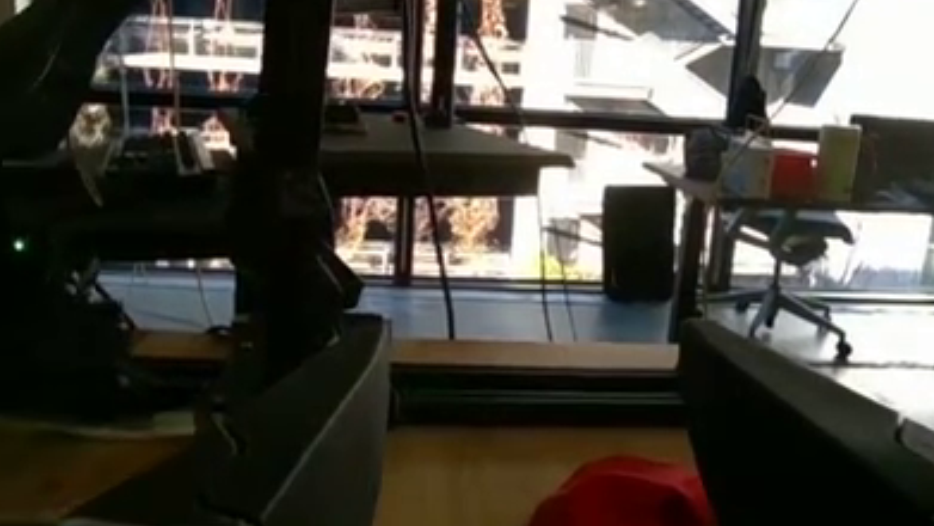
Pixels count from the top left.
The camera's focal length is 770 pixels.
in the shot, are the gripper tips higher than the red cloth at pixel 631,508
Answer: Yes.
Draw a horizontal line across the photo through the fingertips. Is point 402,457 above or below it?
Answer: Point 402,457 appears below the fingertips in the photo.
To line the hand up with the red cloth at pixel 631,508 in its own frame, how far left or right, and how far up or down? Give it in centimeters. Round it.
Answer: To center the red cloth at pixel 631,508 on the tool axis, the gripper moves 8 centimeters to the right and 26 centimeters down.
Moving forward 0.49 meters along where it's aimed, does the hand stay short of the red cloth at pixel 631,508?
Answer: No
